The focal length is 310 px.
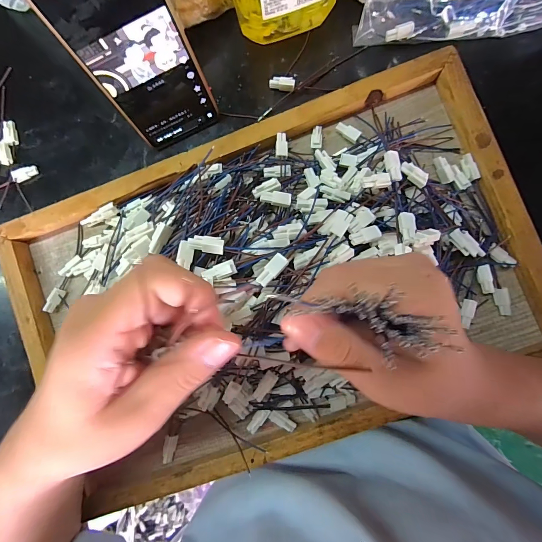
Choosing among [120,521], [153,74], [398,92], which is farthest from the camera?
[120,521]

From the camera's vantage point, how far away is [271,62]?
1.058 feet

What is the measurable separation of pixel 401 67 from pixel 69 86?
1.151 feet

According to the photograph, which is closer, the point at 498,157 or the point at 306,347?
the point at 306,347

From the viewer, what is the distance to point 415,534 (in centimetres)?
20.3

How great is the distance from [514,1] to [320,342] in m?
0.383

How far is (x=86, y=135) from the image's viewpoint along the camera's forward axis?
33.9 cm

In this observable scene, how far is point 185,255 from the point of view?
21.9 cm

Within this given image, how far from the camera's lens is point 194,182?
29.0 centimetres

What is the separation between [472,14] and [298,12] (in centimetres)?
16.7

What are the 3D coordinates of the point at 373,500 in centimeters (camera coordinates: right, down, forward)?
(8.1, 18.1, 24.2)

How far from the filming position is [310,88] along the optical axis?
0.319m

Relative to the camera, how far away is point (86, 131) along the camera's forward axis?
0.340m

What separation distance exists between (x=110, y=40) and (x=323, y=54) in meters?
0.204

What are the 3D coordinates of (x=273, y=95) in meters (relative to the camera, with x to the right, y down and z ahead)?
(0.003, -0.183, 0.320)

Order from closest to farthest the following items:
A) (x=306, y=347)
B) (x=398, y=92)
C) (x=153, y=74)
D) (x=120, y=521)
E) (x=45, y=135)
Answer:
(x=306, y=347), (x=153, y=74), (x=398, y=92), (x=45, y=135), (x=120, y=521)

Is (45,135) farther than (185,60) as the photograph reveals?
Yes

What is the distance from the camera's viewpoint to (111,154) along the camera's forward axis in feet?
1.093

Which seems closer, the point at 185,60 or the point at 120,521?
the point at 185,60

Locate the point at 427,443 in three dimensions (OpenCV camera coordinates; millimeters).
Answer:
(151, 166, 296)

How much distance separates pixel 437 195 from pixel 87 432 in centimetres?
31.7

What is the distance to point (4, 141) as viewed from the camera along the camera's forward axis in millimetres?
336

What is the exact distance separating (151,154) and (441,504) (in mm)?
399
